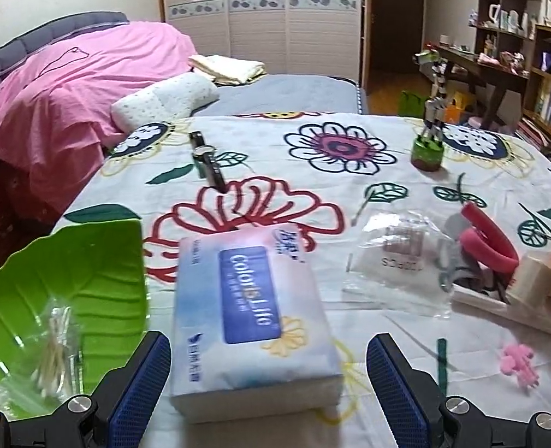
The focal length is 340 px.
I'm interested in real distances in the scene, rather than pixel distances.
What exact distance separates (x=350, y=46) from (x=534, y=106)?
91.69 inches

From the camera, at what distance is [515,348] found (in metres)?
0.201

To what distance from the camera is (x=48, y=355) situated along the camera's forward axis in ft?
0.627

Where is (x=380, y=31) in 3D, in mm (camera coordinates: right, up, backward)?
(1571, 2898, -4286)

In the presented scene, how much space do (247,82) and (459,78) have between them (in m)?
1.807

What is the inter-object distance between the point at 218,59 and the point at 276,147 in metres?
2.276

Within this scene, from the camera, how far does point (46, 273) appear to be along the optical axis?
24.5 centimetres

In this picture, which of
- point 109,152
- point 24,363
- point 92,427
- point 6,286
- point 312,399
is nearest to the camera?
point 92,427

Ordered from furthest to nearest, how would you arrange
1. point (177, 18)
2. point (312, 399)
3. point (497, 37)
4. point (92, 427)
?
1. point (177, 18)
2. point (497, 37)
3. point (312, 399)
4. point (92, 427)

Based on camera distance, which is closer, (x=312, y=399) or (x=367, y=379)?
(x=312, y=399)

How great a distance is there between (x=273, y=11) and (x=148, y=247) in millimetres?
3710

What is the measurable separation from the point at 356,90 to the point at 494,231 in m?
2.118

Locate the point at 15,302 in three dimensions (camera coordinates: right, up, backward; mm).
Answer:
(-223, -63, -220)

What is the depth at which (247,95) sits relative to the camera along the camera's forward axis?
194.1cm

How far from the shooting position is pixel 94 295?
24.8 cm

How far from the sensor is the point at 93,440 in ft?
0.195

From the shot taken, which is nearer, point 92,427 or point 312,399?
point 92,427

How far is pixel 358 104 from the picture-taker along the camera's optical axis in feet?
6.134

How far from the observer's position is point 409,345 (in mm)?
216

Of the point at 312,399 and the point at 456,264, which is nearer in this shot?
the point at 312,399

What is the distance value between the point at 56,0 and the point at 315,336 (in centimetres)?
302.2

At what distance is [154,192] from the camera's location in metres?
0.377

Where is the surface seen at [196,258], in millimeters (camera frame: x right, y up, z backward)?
(-52, -22, -218)
